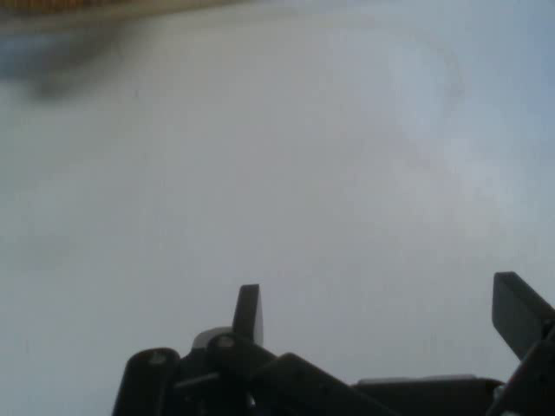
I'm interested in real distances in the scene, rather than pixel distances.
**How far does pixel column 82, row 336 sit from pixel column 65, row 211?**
8.7 cm

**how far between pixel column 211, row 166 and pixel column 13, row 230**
14.1 cm

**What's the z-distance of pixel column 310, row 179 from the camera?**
36.8 cm

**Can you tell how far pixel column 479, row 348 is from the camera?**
33.9 cm

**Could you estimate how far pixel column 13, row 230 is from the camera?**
36.3 cm

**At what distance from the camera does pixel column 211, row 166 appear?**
37.1 cm

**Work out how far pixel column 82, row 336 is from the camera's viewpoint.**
34.5 cm

